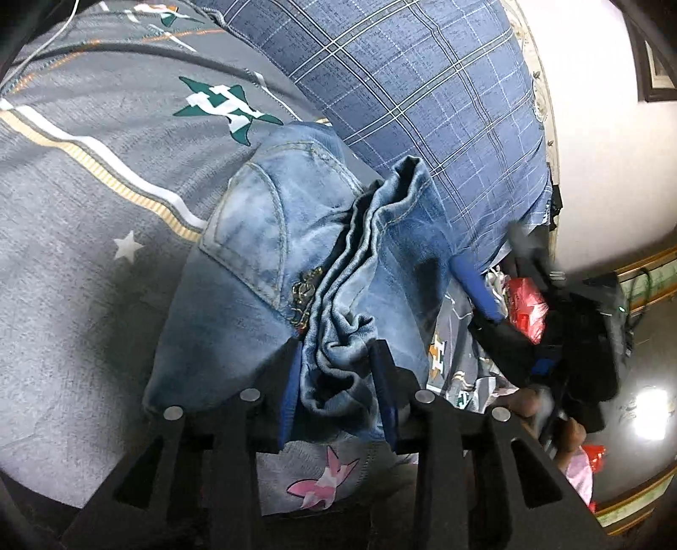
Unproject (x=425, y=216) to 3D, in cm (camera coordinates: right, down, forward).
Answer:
(6.0, -4.2, 16.5)

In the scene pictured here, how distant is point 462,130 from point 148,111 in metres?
0.484

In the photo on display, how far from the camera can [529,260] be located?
4.54 inches

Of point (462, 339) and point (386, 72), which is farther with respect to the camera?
point (462, 339)

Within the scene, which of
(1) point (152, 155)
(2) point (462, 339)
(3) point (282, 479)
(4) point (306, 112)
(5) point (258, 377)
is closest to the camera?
(5) point (258, 377)

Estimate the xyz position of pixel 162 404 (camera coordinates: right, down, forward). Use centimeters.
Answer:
(-6.9, 5.0, 7.7)

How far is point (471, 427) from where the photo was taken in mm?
64

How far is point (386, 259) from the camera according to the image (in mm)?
158

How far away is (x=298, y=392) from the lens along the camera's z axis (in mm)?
101

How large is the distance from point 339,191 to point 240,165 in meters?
0.073

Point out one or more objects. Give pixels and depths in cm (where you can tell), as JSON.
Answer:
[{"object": "grey bedspread", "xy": [85, 203]}, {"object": "jeans", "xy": [262, 254], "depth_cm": 11.1}]

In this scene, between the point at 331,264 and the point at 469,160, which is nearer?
the point at 331,264

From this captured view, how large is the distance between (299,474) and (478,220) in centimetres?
64.3

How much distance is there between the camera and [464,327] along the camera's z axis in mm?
604

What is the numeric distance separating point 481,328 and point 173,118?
11.10 inches

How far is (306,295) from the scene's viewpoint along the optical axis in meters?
0.121

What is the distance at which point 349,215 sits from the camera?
0.151 meters

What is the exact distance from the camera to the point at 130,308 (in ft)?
0.298
